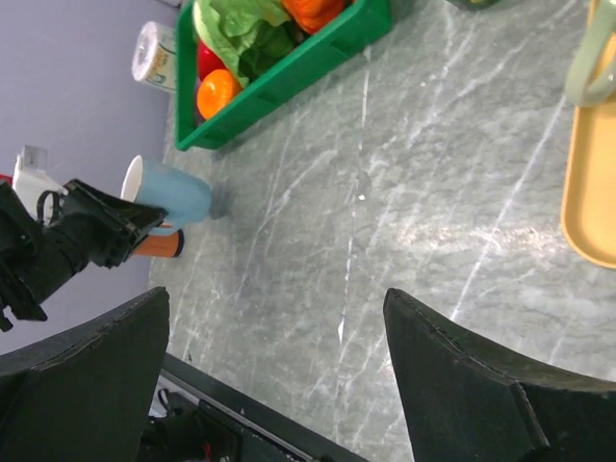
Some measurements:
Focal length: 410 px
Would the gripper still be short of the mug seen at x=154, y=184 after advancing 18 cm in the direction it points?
yes

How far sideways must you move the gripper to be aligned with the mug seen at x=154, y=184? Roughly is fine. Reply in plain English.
18 cm to the left or so.

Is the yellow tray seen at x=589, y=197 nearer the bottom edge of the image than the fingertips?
No.

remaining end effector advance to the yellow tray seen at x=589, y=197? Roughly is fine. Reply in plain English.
12 cm along the approach axis.

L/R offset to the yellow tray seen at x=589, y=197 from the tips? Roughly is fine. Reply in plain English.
It comes to 21 cm to the right.

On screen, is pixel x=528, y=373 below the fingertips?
Yes.

